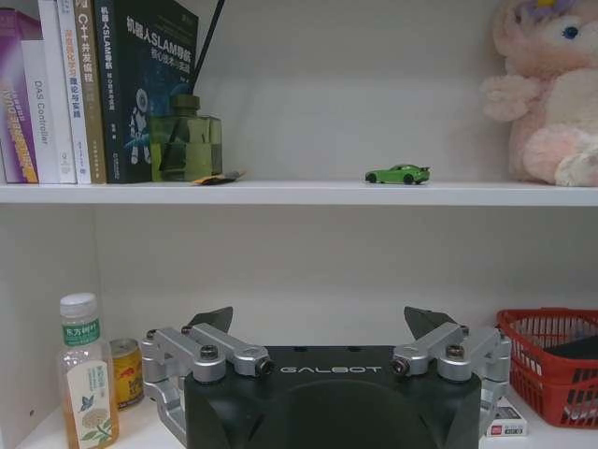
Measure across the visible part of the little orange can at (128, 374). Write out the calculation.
True size ≈ 10.1 cm
Edges: (125, 339), (131, 405)
Apparent size = √((131 - 125)² + (405 - 339)²) = 66 px
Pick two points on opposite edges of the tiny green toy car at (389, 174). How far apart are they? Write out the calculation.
True size ≈ 8.2 cm
Edges: (364, 174), (430, 174)
Apparent size = 430 - 364 = 66 px
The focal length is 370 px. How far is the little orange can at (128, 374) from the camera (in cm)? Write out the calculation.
Depth = focal length · true size / apparent size = 370 · 10.1 / 66 = 56.6 cm
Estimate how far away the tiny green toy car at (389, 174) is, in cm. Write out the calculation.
Depth = focal length · true size / apparent size = 370 · 8.2 / 66 = 46.0 cm
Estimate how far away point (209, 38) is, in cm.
49.9
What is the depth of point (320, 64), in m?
0.597
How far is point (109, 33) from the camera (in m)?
0.421
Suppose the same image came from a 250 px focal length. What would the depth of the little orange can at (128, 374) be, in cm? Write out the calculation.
Depth = focal length · true size / apparent size = 250 · 10.1 / 66 = 38.3 cm
